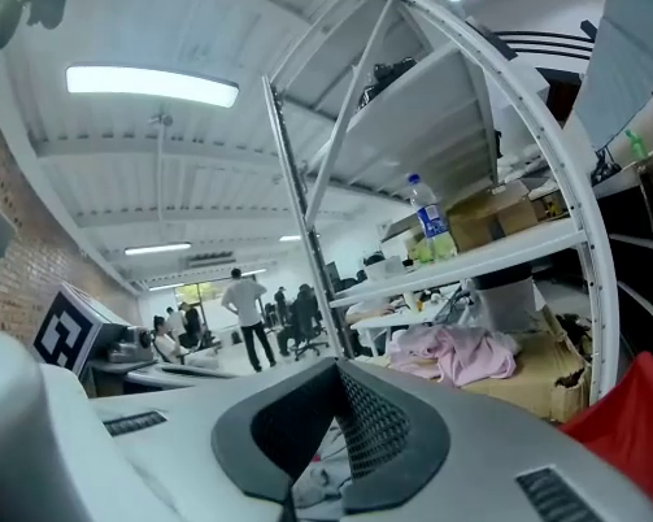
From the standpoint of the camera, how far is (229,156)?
2.338 metres

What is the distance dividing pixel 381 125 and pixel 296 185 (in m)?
0.329

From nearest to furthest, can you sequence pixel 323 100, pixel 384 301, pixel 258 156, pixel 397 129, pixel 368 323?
1. pixel 397 129
2. pixel 323 100
3. pixel 368 323
4. pixel 384 301
5. pixel 258 156

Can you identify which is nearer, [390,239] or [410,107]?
[410,107]

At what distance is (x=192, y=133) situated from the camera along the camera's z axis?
190.6 cm

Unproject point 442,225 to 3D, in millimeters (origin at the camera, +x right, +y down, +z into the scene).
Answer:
(299, -92, 456)

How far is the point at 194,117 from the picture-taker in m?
1.707

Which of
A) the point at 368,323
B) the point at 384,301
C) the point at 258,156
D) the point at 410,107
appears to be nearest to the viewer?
the point at 410,107

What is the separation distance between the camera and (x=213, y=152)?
2195 mm

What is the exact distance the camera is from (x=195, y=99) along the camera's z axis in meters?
1.114

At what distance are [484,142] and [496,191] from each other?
47.4 centimetres

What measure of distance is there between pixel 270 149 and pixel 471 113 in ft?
9.313

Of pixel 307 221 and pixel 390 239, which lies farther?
pixel 390 239

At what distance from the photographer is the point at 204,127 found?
6.248 feet

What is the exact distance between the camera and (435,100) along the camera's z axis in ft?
1.392

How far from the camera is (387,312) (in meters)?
1.431

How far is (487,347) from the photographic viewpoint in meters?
0.390

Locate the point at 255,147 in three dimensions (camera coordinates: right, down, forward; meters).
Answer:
(-1.054, -1.640, 2.545)

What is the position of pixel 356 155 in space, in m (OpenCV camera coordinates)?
(0.103, -0.378, 0.644)

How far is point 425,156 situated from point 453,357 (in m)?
0.783

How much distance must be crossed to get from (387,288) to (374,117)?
474 mm

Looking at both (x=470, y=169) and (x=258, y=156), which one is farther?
(x=258, y=156)

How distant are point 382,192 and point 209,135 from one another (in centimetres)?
239.8
